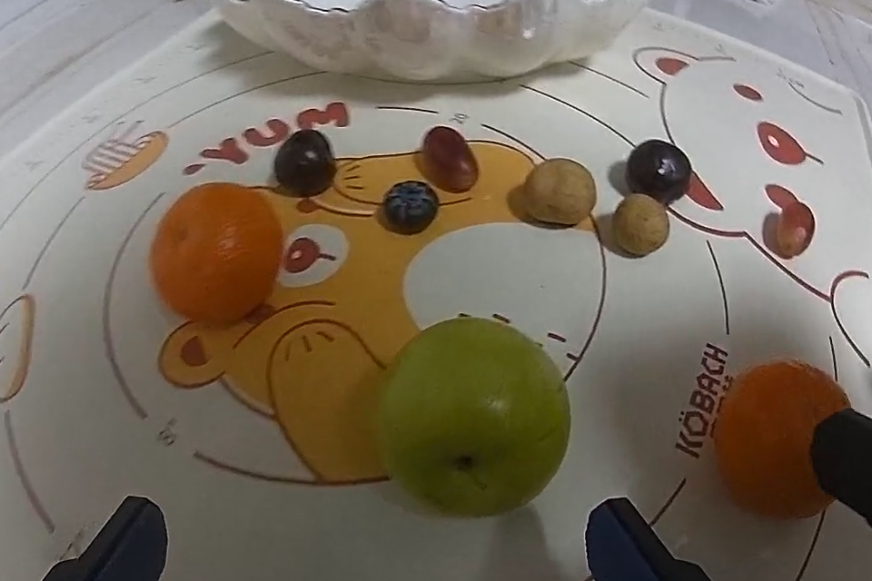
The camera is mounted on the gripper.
[request] If a scanner swept across the photo starting from its left edge, which would it reach first, the dark cherry at pixel x=303, y=161 or the green apple? Format: JSON
[reply] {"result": "the dark cherry"}
[request] Which word should go in the gap of 'in real life, the green apple is ___ than the blueberry', bigger or smaller? Format: JSON
[reply] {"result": "bigger"}
[request] Suppose the picture is reflected across a vertical line. Would the red grape at pixel x=450, y=156 then sit to the right or left of the dark cherry at pixel x=303, y=161? Format: JSON
[reply] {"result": "left"}
[request] Reading the image from its top edge downward, does the blueberry come before the green apple? Format: JSON
[reply] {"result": "yes"}
[request] Should I tell someone to clear more table space for the blueberry than for the green apple? Format: JSON
[reply] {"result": "no"}
